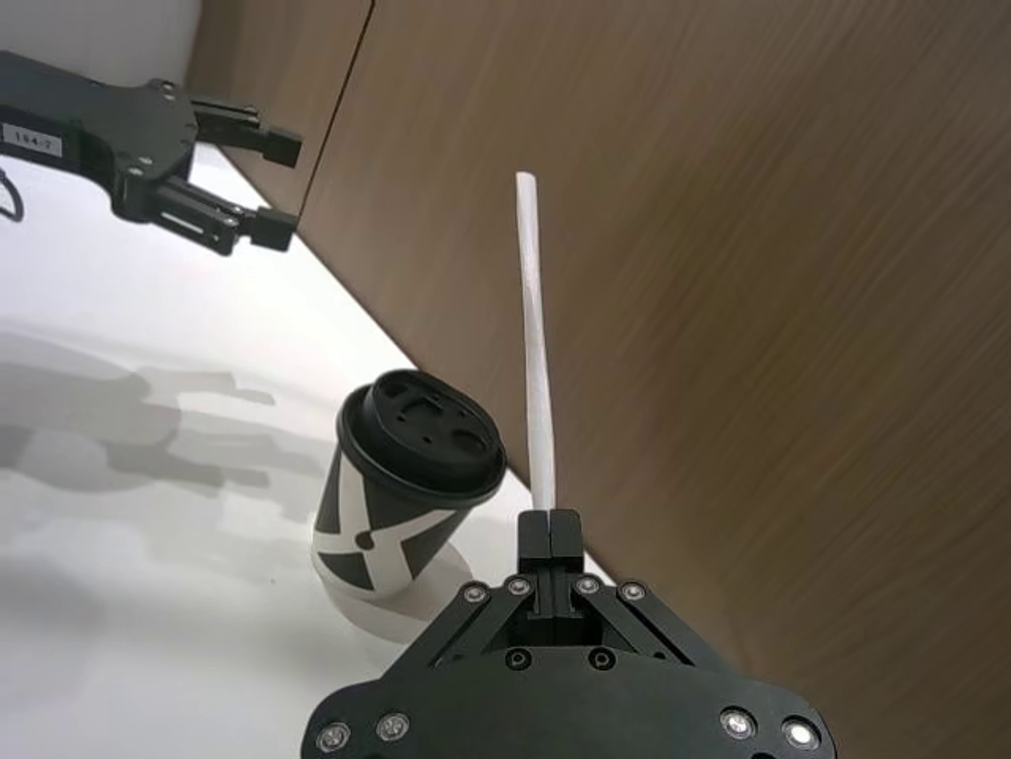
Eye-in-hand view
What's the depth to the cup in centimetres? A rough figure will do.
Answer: 29 cm
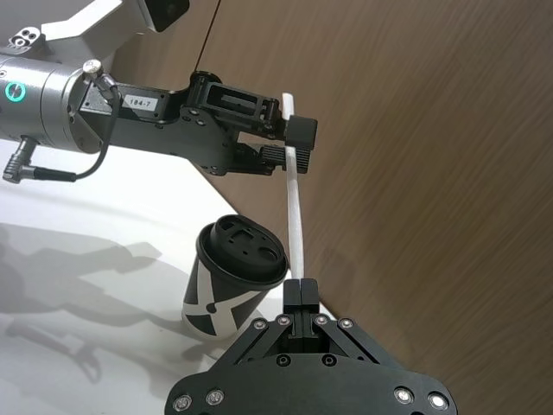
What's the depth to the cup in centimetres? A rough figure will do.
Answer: 29 cm
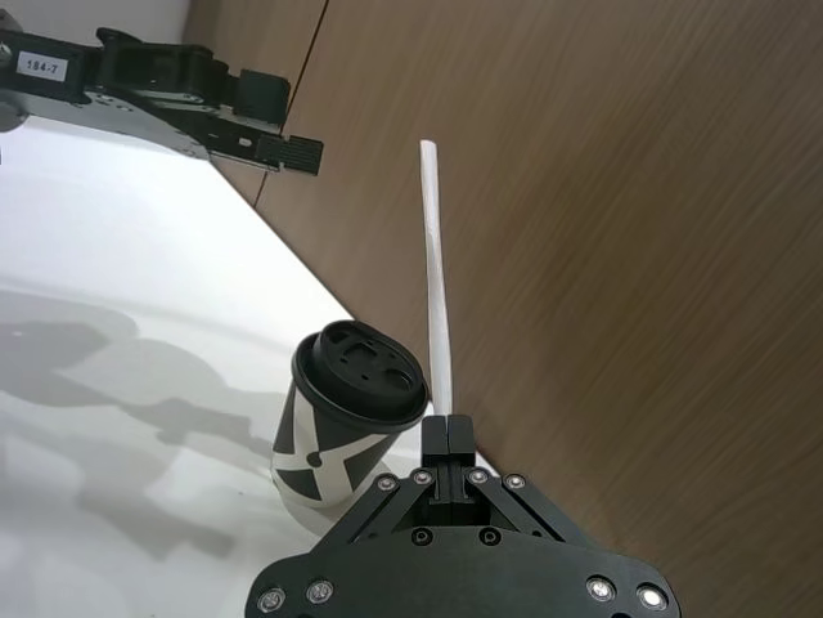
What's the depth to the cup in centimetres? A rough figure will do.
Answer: 29 cm
